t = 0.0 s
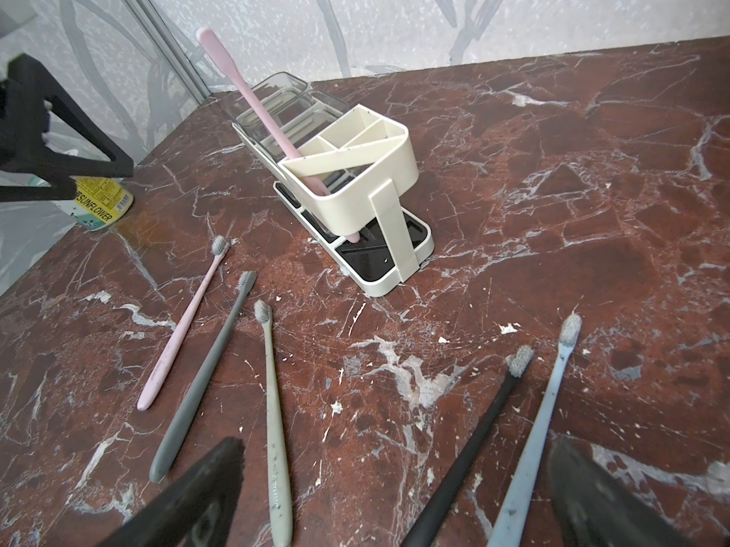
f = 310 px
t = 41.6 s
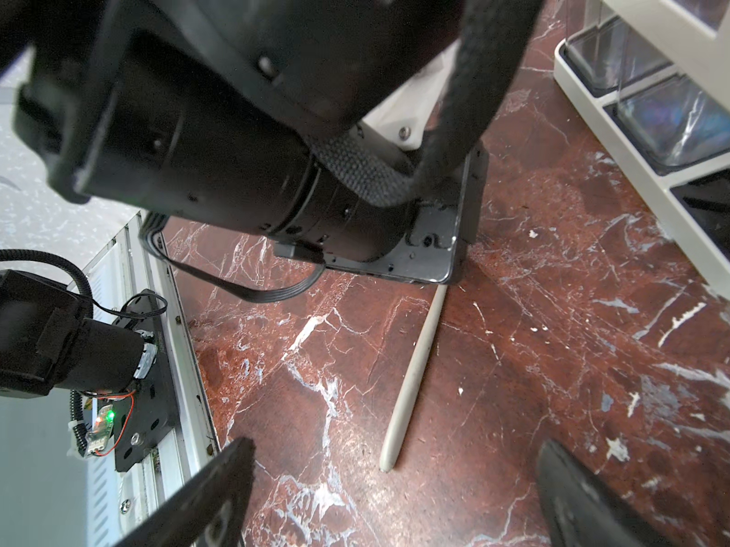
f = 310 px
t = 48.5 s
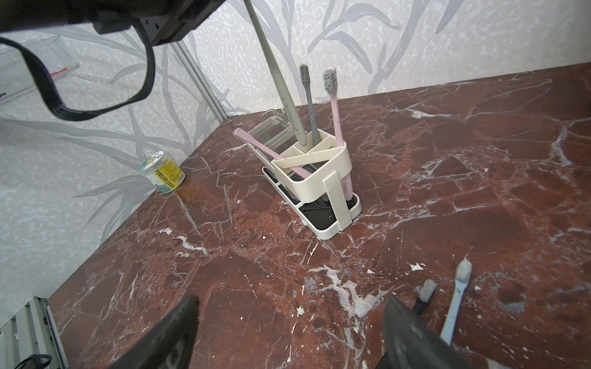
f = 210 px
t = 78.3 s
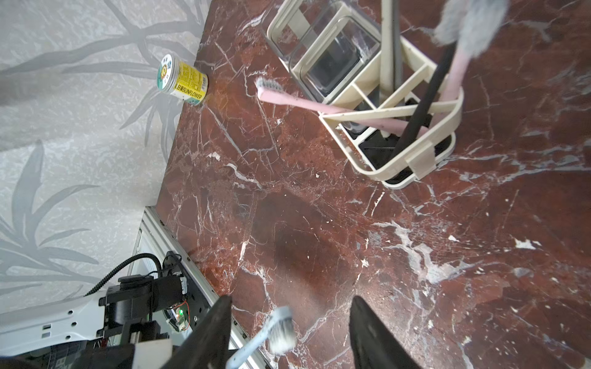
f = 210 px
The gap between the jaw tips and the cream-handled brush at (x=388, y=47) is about 16.8 cm.
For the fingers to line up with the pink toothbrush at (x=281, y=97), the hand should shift 0.7 cm to the left.
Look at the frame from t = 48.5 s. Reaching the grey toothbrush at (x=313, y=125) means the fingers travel 3.2 cm to the right, 3.0 cm up and 22.4 cm forward.
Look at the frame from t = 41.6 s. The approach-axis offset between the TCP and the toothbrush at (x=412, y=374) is 9.8 cm.
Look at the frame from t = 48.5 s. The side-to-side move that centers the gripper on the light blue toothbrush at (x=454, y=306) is 15.8 cm to the right.
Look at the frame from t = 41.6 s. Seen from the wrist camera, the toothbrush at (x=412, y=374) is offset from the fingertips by 1.3 cm to the right.
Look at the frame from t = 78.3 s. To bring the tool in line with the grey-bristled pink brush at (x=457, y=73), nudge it right.
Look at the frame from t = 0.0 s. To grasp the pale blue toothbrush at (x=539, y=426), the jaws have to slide right.
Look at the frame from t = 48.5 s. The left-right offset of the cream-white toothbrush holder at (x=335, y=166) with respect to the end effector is 5.3 cm to the right.
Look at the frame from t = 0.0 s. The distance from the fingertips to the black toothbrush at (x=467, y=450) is 12.5 cm.
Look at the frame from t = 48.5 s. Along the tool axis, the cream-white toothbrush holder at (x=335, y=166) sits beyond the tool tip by 16.4 cm.
